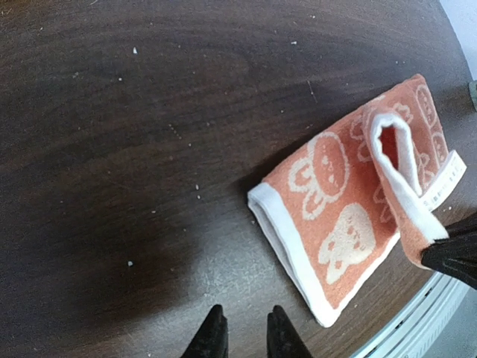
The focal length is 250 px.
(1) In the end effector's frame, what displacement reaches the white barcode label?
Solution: The fingertips need to go 4.4 inches to the right, 2.0 inches up and 1.5 inches forward.
